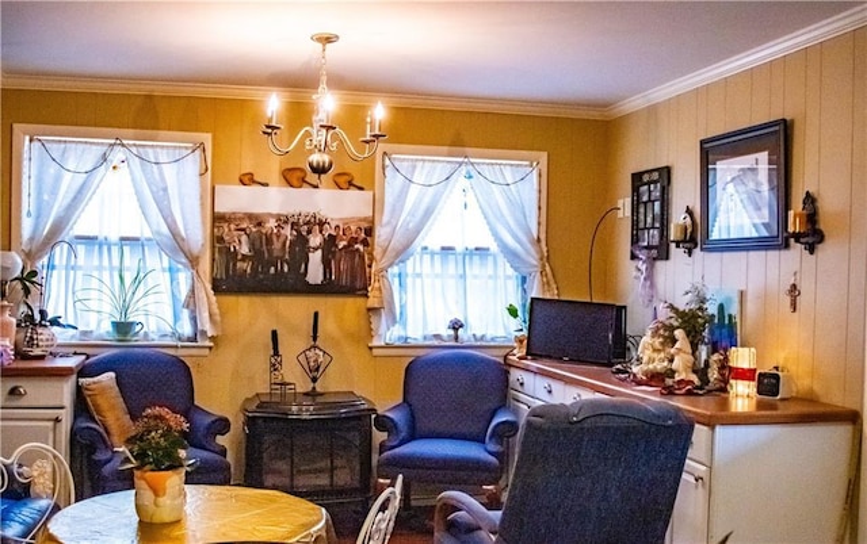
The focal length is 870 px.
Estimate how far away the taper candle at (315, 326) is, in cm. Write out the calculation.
Edge pixels: (316, 310), (314, 342)
Real size ≈ 19.6 cm
Size in pixels = √((316 - 314)² + (342 - 310)²) = 32 px
Distance from the camera = focal length × real size / size in pixels = 870 × 19.6 / 32 = 532.9 cm
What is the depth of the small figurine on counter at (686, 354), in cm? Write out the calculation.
Edge pixels: (678, 328), (692, 384)
Real size ≈ 27.1 cm
Size in pixels = √((692 - 678)² + (384 - 328)²) = 58 px
Distance from the camera = focal length × real size / size in pixels = 870 × 27.1 / 58 = 406.5 cm
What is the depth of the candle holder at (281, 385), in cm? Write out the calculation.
Edge pixels: (279, 353), (279, 402)
Real size ≈ 29.5 cm
Size in pixels = 402 - 353 = 49 px
Distance from the camera = focal length × real size / size in pixels = 870 × 29.5 / 49 = 523.8 cm
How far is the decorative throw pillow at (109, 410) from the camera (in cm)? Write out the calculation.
Edge pixels: (95, 376), (121, 447)
Real size ≈ 39.0 cm
Size in pixels = √((121 - 95)² + (447 - 376)²) = 76 px
Distance from the camera = focal length × real size / size in pixels = 870 × 39.0 / 76 = 446.4 cm
